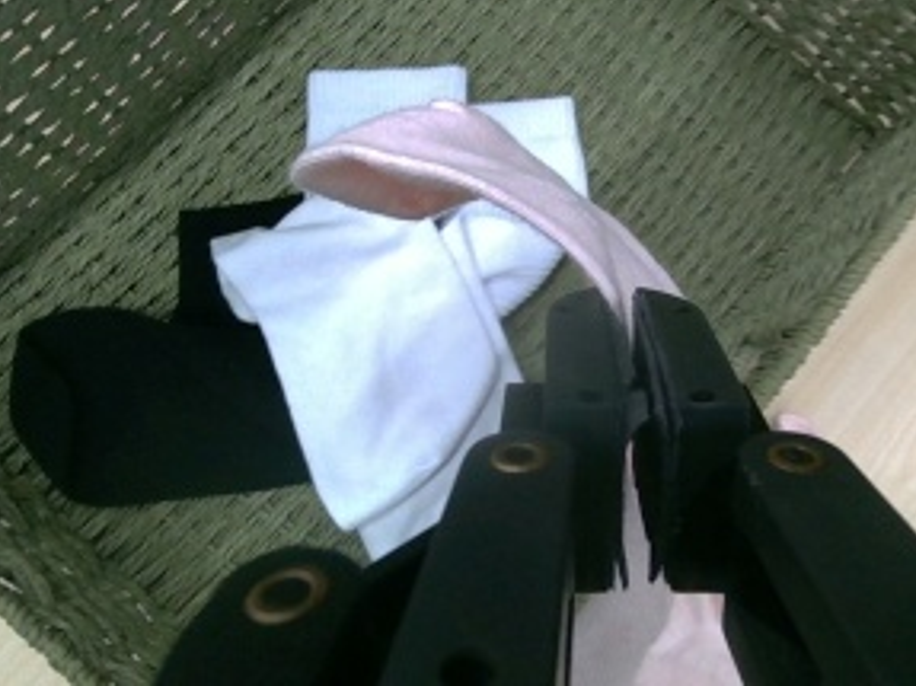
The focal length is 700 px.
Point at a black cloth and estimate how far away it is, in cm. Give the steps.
Location: (151, 410)
Endpoints: (13, 366), (261, 347)
Size in the image = √((261 − 13)² + (366 − 347)²) = 249 px
True size ≈ 9.1 cm
Depth = focal length × true size ÷ size in the image = 700 × 9.1 ÷ 249 = 25.6 cm
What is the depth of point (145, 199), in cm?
29.5
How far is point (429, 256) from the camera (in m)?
0.278
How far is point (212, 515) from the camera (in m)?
0.282
